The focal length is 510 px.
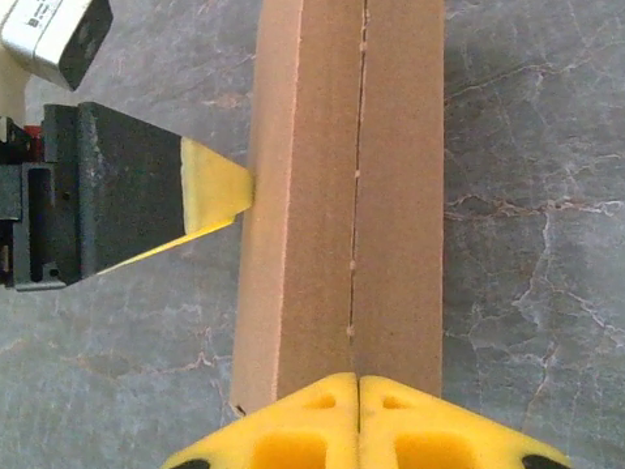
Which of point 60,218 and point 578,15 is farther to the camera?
point 578,15

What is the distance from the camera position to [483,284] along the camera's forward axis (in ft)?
0.689

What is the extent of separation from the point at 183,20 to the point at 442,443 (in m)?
0.391

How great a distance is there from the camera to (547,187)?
0.657 ft

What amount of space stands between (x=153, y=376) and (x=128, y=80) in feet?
0.778

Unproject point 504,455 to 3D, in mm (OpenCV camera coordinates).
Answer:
(24, 28, 64)

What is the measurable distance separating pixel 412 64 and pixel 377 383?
0.080 meters

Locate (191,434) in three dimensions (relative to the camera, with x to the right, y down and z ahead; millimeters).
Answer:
(-67, 112, 299)

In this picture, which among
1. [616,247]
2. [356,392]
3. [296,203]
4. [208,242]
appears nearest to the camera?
[356,392]

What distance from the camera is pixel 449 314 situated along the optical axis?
0.217 meters

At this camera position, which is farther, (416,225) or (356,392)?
(416,225)

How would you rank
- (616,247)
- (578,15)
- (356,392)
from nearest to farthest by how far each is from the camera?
1. (356,392)
2. (616,247)
3. (578,15)

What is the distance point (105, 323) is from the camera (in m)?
0.371

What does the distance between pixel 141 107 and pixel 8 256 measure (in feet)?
0.807

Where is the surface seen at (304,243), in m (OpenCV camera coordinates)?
(-0.002, 0.002, 0.118)

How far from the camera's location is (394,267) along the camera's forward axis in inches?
4.67

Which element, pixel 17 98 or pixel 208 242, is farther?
pixel 208 242

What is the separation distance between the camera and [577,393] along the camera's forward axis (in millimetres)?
180

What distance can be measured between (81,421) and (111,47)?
30.2cm

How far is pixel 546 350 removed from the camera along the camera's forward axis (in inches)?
7.47

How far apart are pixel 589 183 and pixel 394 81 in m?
0.111

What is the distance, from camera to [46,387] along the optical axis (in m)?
0.401

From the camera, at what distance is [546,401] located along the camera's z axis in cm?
18.7
